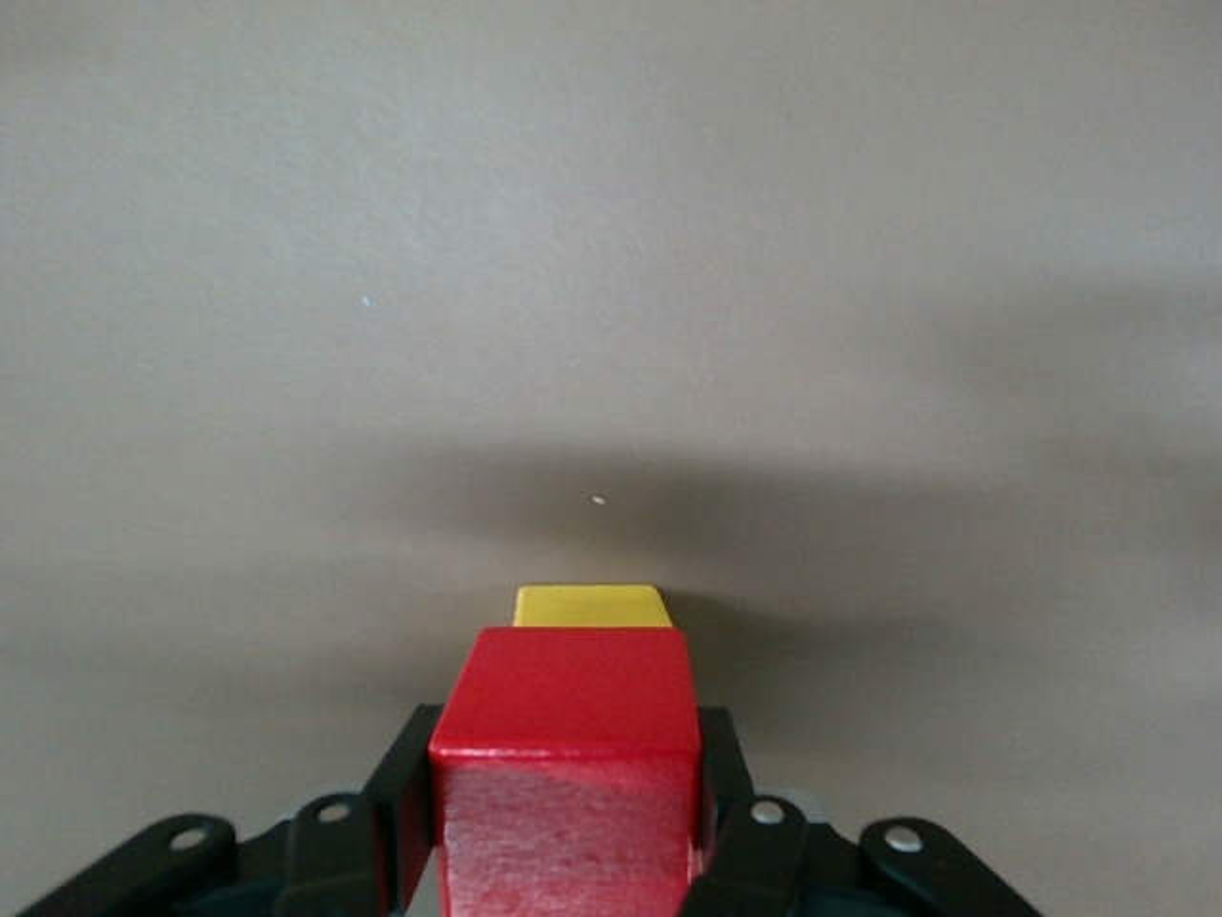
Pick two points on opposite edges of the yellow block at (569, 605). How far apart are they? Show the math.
Real size ~ 4.9 cm
Endpoints: (516, 605), (663, 605)
Size in pixels = 663 - 516 = 147 px
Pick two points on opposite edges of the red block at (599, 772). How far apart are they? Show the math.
Real size ~ 4.7 cm
Endpoints: (434, 772), (697, 772)
Size in pixels = 697 - 434 = 263 px
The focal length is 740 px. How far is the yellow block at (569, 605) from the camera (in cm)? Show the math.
Distance from the camera = focal length * real size / size in pixels = 740 * 4.9 / 147 = 24.7 cm
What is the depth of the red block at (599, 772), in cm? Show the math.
Distance from the camera = focal length * real size / size in pixels = 740 * 4.7 / 263 = 13.2 cm
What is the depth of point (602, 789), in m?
0.133
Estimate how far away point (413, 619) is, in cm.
26.4
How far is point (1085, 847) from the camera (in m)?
0.305
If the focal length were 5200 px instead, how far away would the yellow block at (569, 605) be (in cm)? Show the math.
Distance from the camera = focal length * real size / size in pixels = 5200 * 4.9 / 147 = 173.3 cm
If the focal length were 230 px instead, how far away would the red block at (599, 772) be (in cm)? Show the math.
Distance from the camera = focal length * real size / size in pixels = 230 * 4.7 / 263 = 4.1 cm
